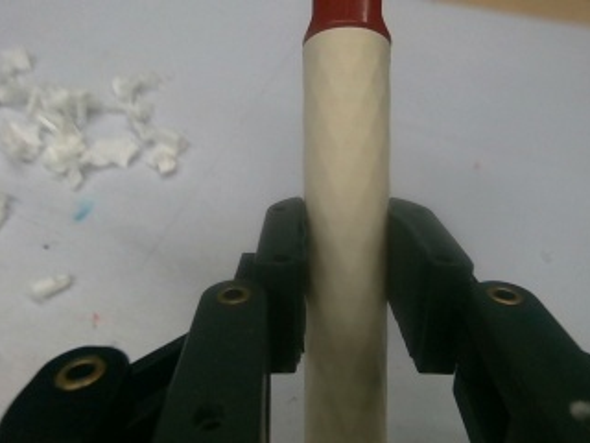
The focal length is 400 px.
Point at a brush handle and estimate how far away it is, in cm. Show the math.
Pixel: (345, 167)
Opposite edges: (308, 221), (386, 221)
Apparent size = 386 − 308 = 78 px
True size ≈ 1.9 cm
Depth = focal length × true size / apparent size = 400 × 1.9 / 78 = 9.7 cm
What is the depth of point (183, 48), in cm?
27.6
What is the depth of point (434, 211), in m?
0.200
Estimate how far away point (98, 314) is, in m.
0.170
